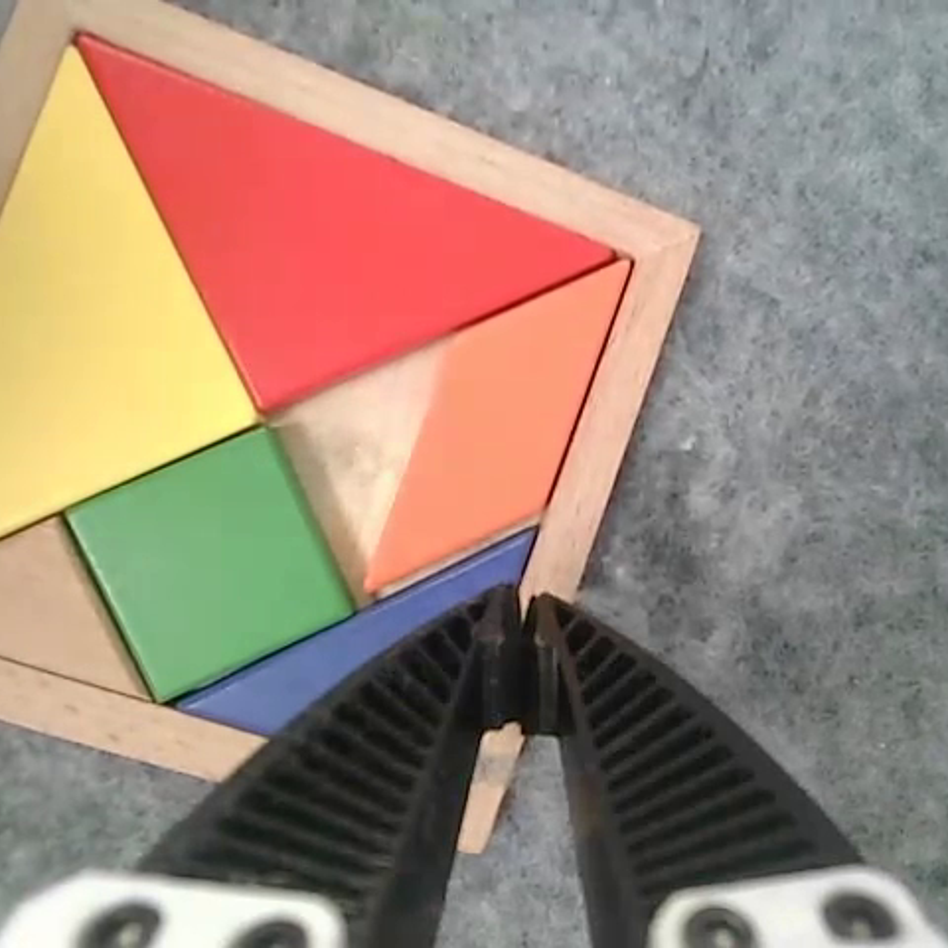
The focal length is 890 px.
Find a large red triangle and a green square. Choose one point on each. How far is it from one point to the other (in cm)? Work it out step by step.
Large red triangle: pixel (334, 257), depth ~ 15.3 cm
Green square: pixel (206, 552), depth ~ 15.0 cm
Gap across the image ~ 5.4 cm
Depth gap = 15.3 - 15.0 = 0.3 cm
Distance = sqrt(gap across the image**2 + depth gap**2) = sqrt(5.4**2 + 0.3**2) = 5.4 cm
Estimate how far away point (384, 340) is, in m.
0.15
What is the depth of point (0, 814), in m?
0.15
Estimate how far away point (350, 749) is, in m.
0.10
